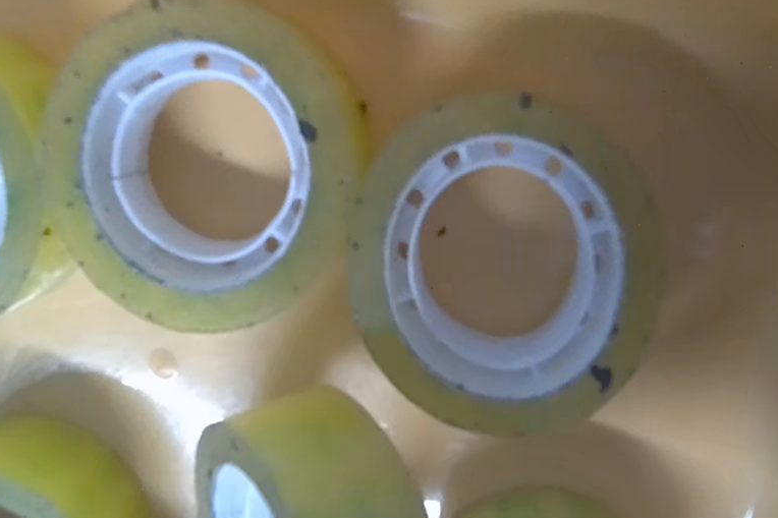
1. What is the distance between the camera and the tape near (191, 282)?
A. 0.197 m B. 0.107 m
B.
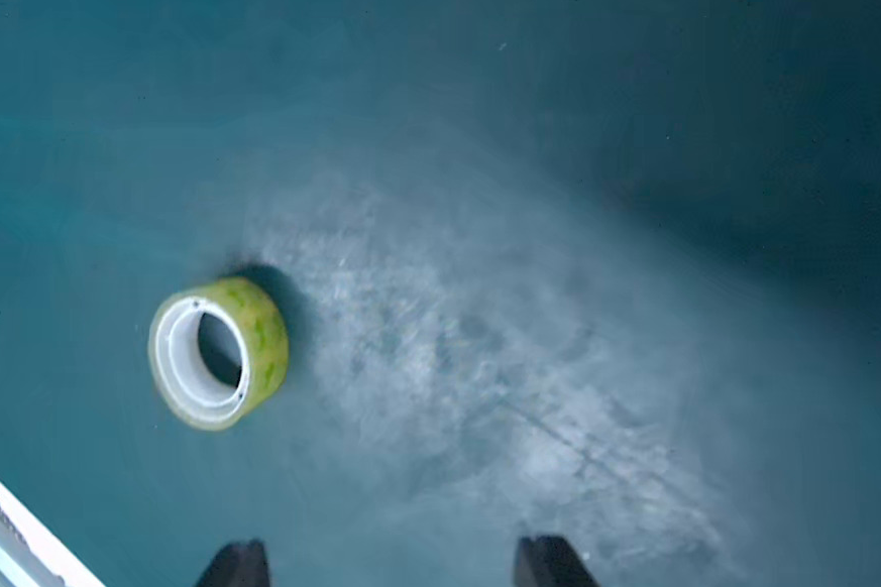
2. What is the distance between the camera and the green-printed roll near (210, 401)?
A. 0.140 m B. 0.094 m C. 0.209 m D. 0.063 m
C.
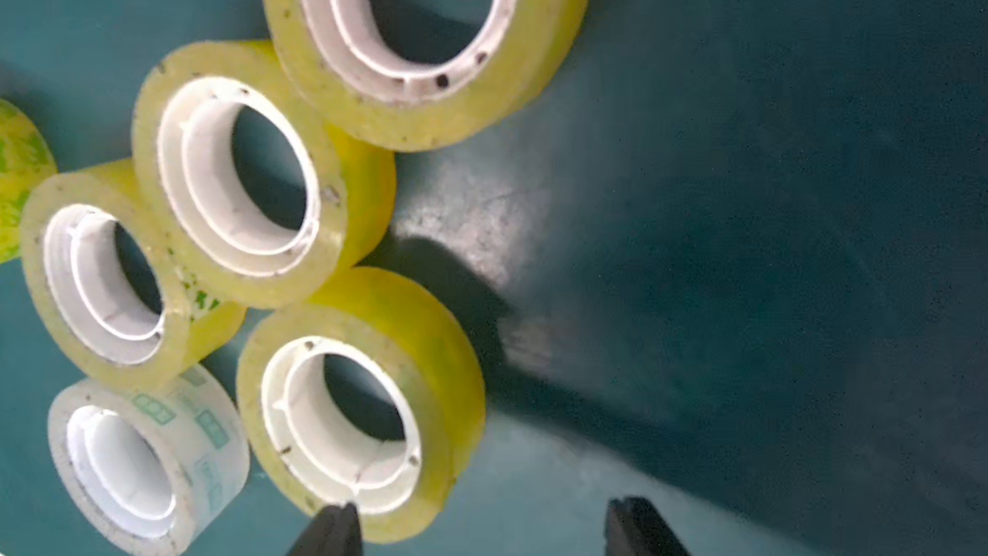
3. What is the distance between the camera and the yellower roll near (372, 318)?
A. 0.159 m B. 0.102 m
B.
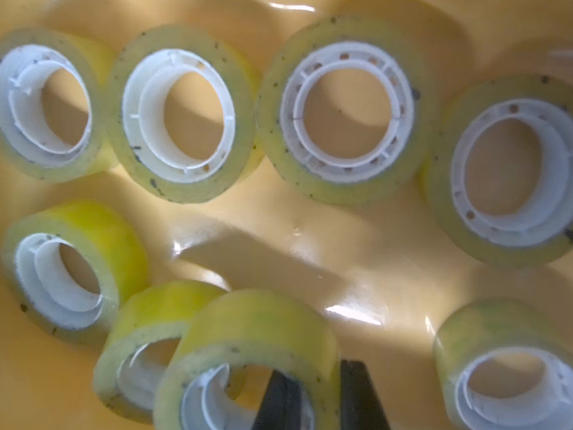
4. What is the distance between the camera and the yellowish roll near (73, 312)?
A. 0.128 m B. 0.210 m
A.
